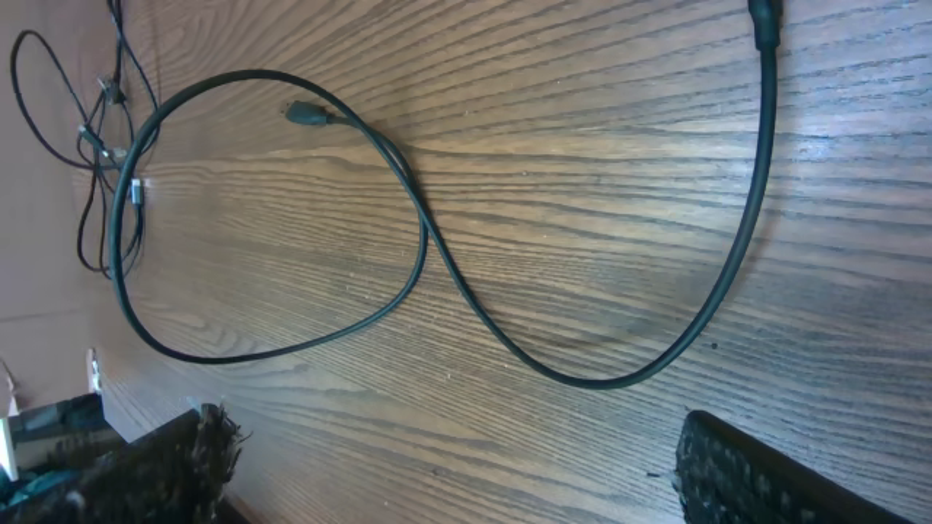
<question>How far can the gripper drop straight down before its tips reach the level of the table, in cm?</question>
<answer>Approximately 12.9 centimeters</answer>
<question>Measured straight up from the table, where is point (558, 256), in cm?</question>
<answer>Approximately 0.0 centimeters</answer>
